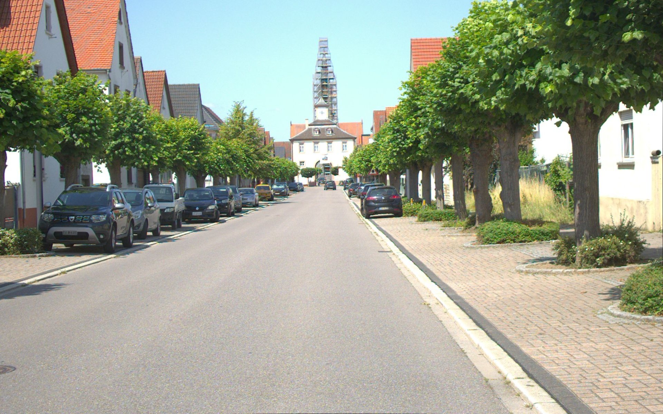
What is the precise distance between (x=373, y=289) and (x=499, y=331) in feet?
16.6

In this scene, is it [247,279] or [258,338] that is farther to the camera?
[247,279]

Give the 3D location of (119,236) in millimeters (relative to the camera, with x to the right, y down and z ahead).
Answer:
(-5087, 800, 28661)

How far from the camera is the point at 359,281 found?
18350mm

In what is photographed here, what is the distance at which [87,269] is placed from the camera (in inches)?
891

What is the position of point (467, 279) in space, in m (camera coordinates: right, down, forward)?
(2.11, 1.17, 18.07)

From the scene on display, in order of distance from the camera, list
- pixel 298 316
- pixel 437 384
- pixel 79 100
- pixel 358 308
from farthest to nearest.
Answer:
1. pixel 79 100
2. pixel 358 308
3. pixel 298 316
4. pixel 437 384

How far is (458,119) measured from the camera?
98.7ft

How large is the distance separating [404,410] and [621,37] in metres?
5.79

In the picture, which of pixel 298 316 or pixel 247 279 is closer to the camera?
pixel 298 316

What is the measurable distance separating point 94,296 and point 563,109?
7606mm

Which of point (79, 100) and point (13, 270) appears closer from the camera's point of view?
point (13, 270)

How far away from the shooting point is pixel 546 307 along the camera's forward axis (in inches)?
535

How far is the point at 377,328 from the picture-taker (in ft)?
40.9

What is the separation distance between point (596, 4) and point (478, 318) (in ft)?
11.8

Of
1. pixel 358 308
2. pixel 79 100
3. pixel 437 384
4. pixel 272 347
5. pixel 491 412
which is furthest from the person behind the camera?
pixel 79 100

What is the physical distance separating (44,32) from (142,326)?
107 ft

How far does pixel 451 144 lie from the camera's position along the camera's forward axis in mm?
36267

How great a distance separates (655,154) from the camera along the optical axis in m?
27.5

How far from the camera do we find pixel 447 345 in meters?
11.2

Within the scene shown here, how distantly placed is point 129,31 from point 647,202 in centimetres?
3865

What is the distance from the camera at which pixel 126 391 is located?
8504mm

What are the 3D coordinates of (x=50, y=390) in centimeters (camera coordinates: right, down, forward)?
(-204, 136, 866)
